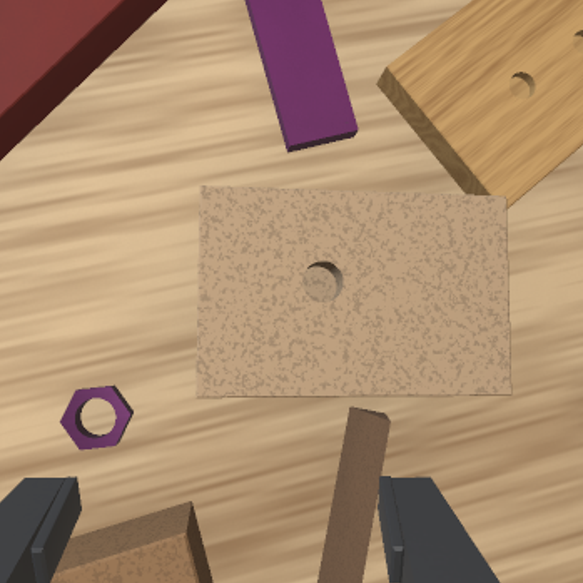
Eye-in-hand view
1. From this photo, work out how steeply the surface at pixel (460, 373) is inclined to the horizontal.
0°.
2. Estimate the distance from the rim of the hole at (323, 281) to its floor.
0.013 meters.
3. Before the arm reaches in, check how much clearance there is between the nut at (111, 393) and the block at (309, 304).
0.023 meters.
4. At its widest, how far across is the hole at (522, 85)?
0.010 meters.
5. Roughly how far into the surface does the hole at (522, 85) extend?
0.005 meters.
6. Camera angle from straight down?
8°.
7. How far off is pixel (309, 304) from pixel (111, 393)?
0.073 meters.
